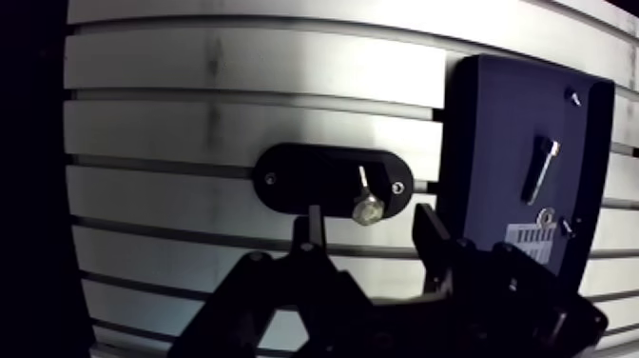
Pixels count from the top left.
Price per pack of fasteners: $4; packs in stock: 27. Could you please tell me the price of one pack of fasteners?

One pack of fasteners costs $4.

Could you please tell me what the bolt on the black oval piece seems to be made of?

The bolt seems to be made of metal.

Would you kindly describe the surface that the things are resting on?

They are on a silver surface with long parallel grooves.

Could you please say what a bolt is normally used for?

Fastening parts together

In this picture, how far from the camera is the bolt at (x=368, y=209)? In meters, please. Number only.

0.191

